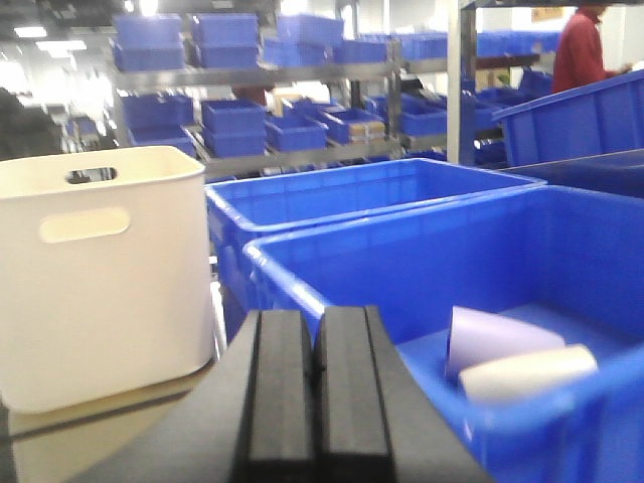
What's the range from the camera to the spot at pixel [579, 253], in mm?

607 millimeters or so.

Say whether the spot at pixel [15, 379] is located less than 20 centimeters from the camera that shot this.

No.

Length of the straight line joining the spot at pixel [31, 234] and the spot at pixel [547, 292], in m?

0.602 meters or so.

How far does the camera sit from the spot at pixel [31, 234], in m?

Depth: 0.452 meters.

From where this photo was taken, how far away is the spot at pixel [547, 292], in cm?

Depth: 65.4 centimeters.

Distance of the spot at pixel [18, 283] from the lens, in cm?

Estimated at 45.9 centimeters.

